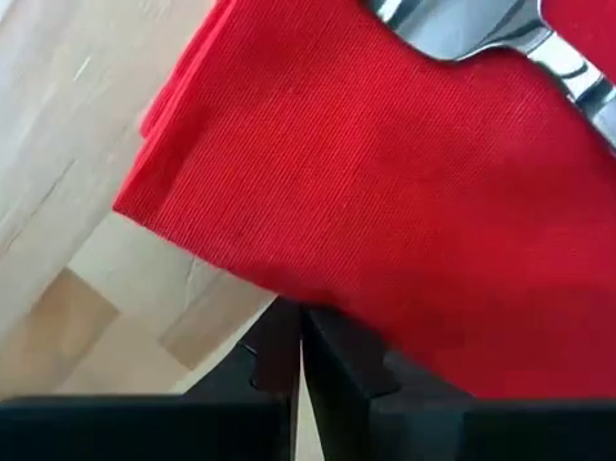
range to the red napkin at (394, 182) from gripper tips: 40mm
